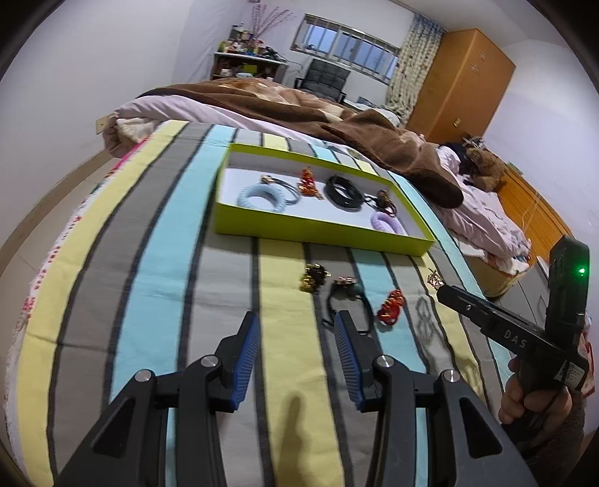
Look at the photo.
Question: Is the spot at x=195, y=232 at a shallower depth than the spot at x=197, y=339?
Answer: No

Question: What distance separates the spot at x=217, y=387 from the camera?
Answer: 6.8 cm

Question: Which of the spot at x=302, y=197 or the spot at x=146, y=136 is the shorter distance from the camera?
Answer: The spot at x=302, y=197

Question: So how far away from us is the spot at x=253, y=184 in this picture?
Answer: 25.8 cm

Question: How far does the camera sit from the spot at x=295, y=62?
Answer: 190.8 cm

Question: Distance from the spot at x=195, y=232 to the spot at x=253, y=184?
Answer: 9.7 cm

